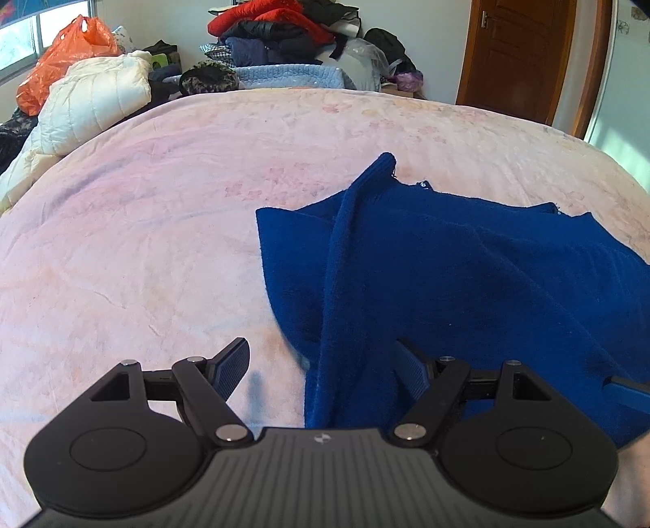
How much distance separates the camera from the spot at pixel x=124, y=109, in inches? 18.4 inches.
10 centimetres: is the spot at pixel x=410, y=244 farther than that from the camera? Yep.
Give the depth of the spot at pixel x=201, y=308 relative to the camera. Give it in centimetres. 20.0 centimetres.
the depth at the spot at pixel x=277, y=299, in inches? 7.4 inches.
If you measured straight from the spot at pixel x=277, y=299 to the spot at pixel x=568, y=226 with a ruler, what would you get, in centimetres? 33.8 centimetres.
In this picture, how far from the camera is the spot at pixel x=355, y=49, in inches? 55.7 inches.
